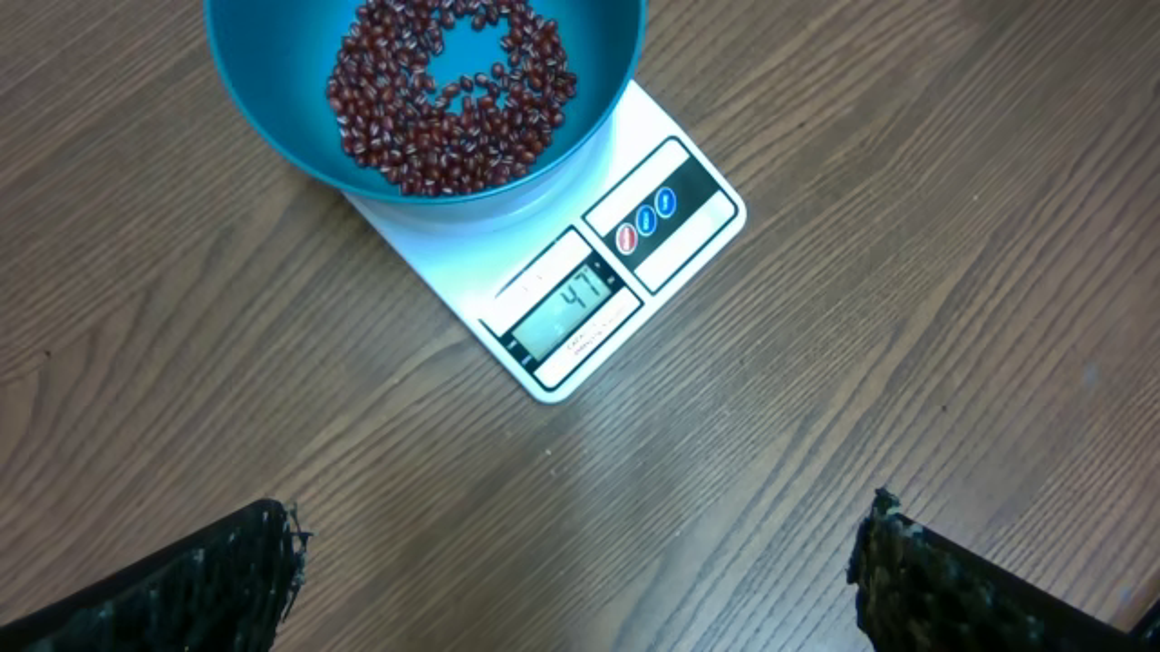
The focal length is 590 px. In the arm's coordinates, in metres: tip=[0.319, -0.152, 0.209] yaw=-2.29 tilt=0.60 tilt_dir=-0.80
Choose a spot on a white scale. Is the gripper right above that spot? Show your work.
White scale: pixel (557, 259)
Spot straight below the gripper: (555, 448)
Error right in the image ≈ -0.001 m
Error up in the image ≈ 0.095 m
Image right, in the arm's axes = (cos(yaw), sin(yaw)) = (cos(-2.29), sin(-2.29)) = (-0.659, -0.752)
Image up, in the arm's axes = (-sin(yaw), cos(yaw)) = (0.752, -0.659)
Move = error right × image right + error up × image up = -0.001 × (-0.659, -0.752) + 0.095 × (0.752, -0.659) = (0.072, -0.062) m
New position = tip + move = (0.319, -0.152) + (0.072, -0.062) = (0.391, -0.214) m
Length of the move = √(0.072² + (-0.062)²) = 0.095 m
Lined up (within 0.02 m)? 0.095 ≥ 0.02, so no
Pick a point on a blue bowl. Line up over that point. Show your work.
Blue bowl: pixel (276, 37)
Spot straight below the gripper: (555, 448)
Error right in the image ≈ -0.124 m
Error up in the image ≈ 0.177 m
Image right, in the arm's axes = (cos(yaw), sin(yaw)) = (cos(-2.29), sin(-2.29)) = (-0.659, -0.752)
Image up, in the arm's axes = (-sin(yaw), cos(yaw)) = (0.752, -0.659)
Move = error right × image right + error up × image up = -0.124 × (-0.659, -0.752) + 0.177 × (0.752, -0.659) = (0.215, -0.023) m
New position = tip + move = (0.319, -0.152) + (0.215, -0.023) = (0.534, -0.175) m
Length of the move = √(0.215² + (-0.023)²) = 0.216 m
Lined up to begin with (within 0.02 m)? 0.216 ≥ 0.02, so no
